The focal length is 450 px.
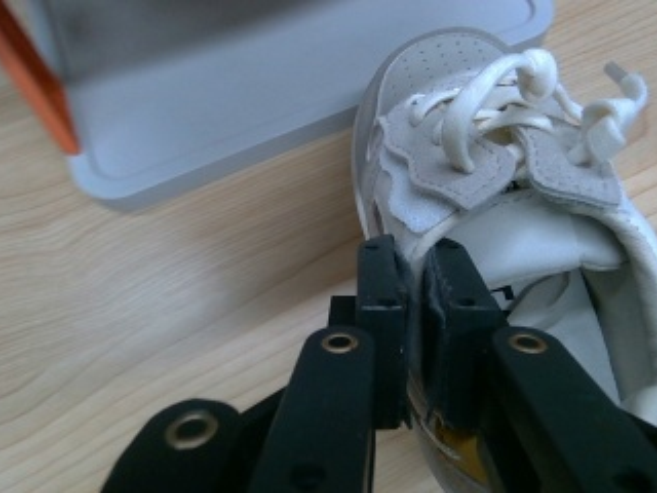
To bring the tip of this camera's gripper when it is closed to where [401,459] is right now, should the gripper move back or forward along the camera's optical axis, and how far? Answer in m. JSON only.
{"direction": "forward", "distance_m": 0.050}

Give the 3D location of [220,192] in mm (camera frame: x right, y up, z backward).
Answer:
(-48, 25, -207)

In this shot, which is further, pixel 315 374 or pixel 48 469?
pixel 48 469

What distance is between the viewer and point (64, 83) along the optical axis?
222mm

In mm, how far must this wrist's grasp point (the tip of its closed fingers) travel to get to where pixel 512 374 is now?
53

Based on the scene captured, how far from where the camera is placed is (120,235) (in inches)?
8.01

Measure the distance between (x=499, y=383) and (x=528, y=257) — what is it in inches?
1.43

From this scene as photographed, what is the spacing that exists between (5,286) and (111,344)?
0.056 metres

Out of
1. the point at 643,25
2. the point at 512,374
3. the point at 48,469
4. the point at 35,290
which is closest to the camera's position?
the point at 512,374

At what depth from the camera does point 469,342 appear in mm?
74

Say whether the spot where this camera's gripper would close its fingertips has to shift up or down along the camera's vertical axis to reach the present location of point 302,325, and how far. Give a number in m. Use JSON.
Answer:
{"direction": "down", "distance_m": 0.025}

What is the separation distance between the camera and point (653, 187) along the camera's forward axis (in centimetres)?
18.9

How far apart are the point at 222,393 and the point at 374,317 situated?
0.120 meters

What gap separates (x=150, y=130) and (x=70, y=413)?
123 millimetres

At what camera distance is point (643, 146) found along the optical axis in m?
0.196

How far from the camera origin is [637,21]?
22.1cm

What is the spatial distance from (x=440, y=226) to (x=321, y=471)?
56 mm

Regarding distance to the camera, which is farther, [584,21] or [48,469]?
[584,21]

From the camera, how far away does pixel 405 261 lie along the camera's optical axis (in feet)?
0.308

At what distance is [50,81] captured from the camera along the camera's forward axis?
0.682ft

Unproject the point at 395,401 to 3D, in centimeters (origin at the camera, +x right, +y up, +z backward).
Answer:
(1.2, -2.7, -7.7)

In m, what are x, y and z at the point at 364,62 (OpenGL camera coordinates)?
(0.018, 0.089, -0.214)

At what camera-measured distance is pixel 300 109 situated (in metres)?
0.208

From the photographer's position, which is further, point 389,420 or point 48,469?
point 48,469

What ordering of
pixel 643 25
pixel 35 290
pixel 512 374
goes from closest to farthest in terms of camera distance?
pixel 512 374 → pixel 35 290 → pixel 643 25

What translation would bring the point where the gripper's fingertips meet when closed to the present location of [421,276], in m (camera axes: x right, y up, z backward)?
(0.001, 0.001, 0.020)

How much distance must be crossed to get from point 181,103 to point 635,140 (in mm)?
214
